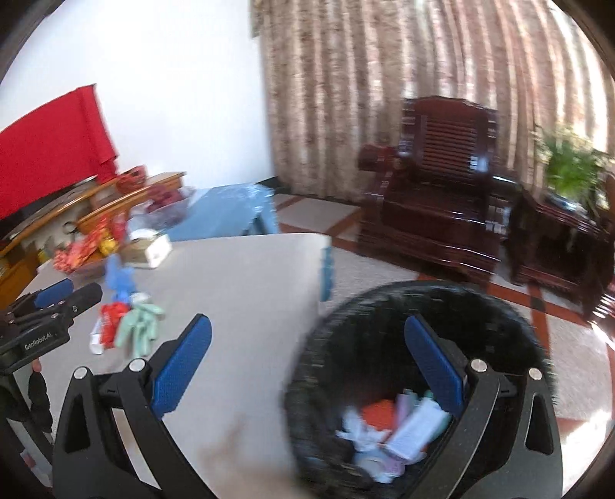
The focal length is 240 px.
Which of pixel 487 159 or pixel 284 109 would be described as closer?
pixel 487 159

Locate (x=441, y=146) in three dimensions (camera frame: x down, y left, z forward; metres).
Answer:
(-0.703, -0.886, 1.284)

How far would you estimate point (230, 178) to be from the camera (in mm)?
2194

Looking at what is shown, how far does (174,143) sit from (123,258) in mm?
1565

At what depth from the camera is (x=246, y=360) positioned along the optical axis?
0.270m

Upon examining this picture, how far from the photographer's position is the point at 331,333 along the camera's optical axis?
26.5cm

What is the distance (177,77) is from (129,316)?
2081 mm

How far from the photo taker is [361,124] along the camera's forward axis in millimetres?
1710

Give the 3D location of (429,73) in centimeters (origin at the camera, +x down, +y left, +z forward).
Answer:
(-131.9, -89.8, 120.1)

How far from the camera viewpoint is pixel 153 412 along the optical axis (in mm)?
44

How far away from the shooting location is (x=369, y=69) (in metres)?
1.399

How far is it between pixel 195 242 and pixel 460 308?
1.964 ft

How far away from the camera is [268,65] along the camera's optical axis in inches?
75.45

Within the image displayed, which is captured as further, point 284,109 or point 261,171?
point 261,171

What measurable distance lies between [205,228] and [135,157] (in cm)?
141.9

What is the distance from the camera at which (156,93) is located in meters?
1.277

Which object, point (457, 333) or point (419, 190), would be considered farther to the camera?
point (419, 190)

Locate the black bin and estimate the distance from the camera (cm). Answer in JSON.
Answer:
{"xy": [384, 334], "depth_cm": 32.7}
